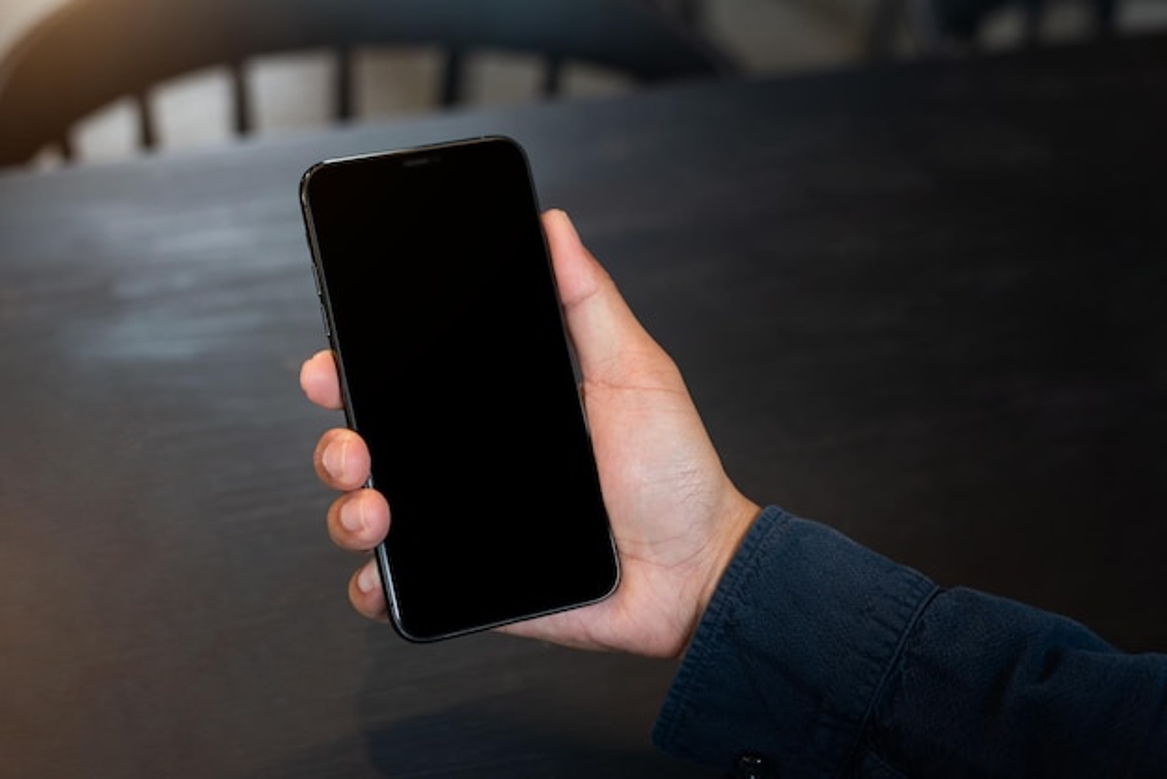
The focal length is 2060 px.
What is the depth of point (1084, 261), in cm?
83.6
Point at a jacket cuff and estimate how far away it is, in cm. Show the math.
Position in the image: (791, 649)
Edges: (705, 761), (869, 552)
Size in pixels = √((869 - 705)² + (761 - 552)²) = 266 px
Physical size ≈ 8.4 cm
Depth = focal length · physical size / size in pixels = 2060 · 8.4 / 266 = 65.1 cm
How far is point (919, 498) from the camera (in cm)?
73.5
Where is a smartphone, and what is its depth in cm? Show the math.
Position in the image: (461, 382)
Edges: (405, 151), (513, 621)
Size in pixels = √((513 - 405)² + (621 - 151)²) = 482 px
Physical size ≈ 15.5 cm
Depth = focal length · physical size / size in pixels = 2060 · 15.5 / 482 = 66.2 cm
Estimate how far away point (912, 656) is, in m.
0.65
